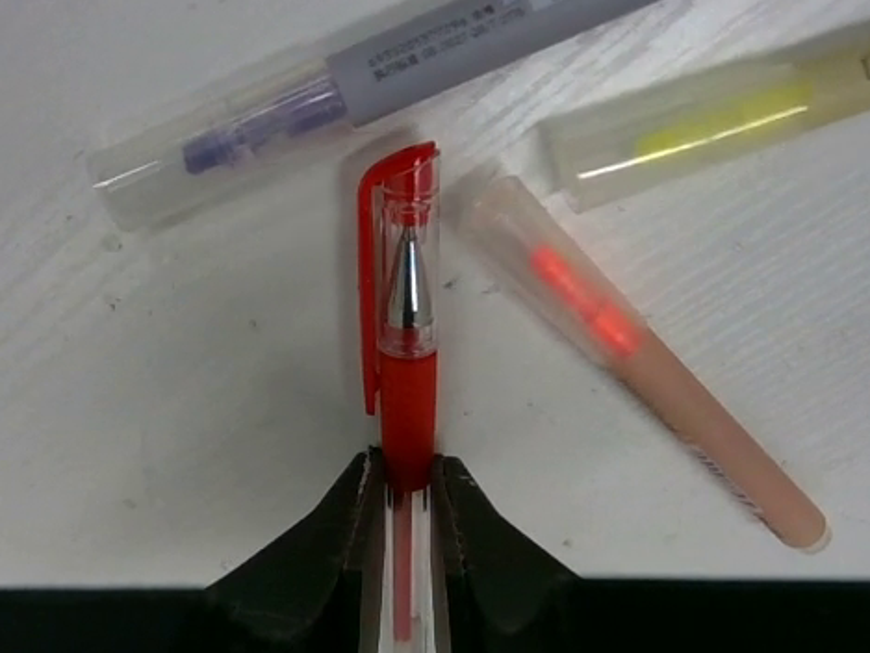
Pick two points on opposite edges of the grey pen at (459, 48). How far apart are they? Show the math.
Actual size ≈ 1.1 cm
Opposite edges: (441, 6), (472, 77)
Size in the image = √((472 − 441)² + (77 − 6)²) = 77 px
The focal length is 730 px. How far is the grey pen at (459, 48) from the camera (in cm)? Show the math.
Distance = focal length × actual size / size in the image = 730 × 1.1 / 77 = 10.4 cm
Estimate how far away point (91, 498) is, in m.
0.145
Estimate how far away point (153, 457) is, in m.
0.141
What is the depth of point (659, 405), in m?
0.148
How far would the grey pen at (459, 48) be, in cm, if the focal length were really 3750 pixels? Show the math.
Distance = focal length × actual size / size in the image = 3750 × 1.1 / 77 = 53.6 cm
